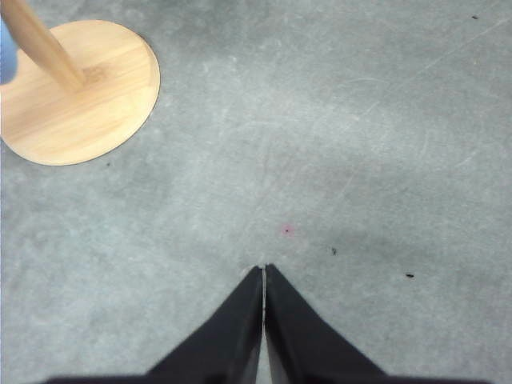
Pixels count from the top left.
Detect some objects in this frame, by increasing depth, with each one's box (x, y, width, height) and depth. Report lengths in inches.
- blue mug: [0, 18, 17, 66]; 8.4 in
- wooden mug holder: [0, 0, 160, 166]; 12.4 in

